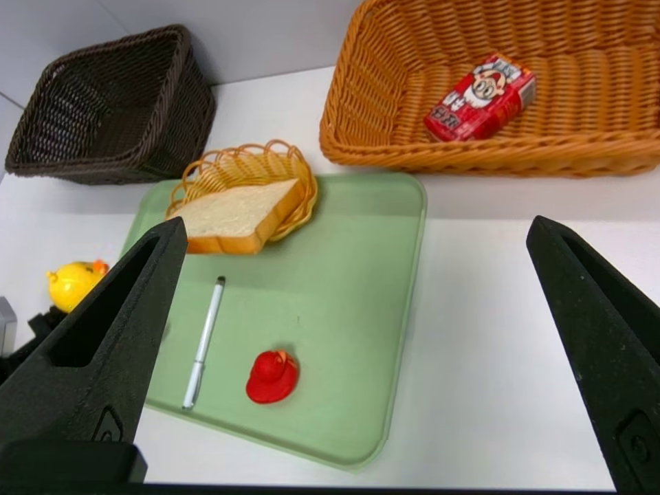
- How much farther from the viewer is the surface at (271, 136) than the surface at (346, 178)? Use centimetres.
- That's about 8.4 cm.
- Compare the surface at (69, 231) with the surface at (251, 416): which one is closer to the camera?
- Looks like the surface at (251, 416).
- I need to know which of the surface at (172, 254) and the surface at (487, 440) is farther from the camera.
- The more distant is the surface at (487, 440).
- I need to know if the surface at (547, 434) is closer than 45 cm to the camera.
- yes
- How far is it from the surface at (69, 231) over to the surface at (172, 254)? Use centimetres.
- Around 64.3 cm, point to point.
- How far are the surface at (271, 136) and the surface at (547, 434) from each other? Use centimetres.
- Approximately 41.8 cm.
